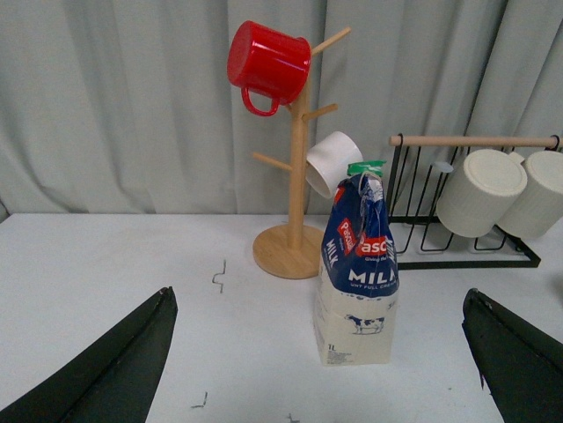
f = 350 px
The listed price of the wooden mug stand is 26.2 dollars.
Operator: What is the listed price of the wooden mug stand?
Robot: 26.2 dollars
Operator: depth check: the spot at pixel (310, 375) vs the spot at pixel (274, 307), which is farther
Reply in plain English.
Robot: The spot at pixel (274, 307), it's more distant.
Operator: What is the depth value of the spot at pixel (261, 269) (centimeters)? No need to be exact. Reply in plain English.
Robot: Somewhere near 51cm.
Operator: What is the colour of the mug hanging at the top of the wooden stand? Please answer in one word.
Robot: Red
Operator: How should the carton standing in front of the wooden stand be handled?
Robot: It should be grasped gently around its sides and kept upright, so that it is neither crushed nor spilled.
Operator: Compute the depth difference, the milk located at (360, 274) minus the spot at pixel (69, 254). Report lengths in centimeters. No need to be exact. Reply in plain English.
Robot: Depth difference is -24cm.
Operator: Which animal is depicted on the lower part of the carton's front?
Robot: A cow is depicted on the lower part of the carton's front.
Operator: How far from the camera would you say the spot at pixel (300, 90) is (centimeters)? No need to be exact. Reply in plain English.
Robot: Roughly 39cm.
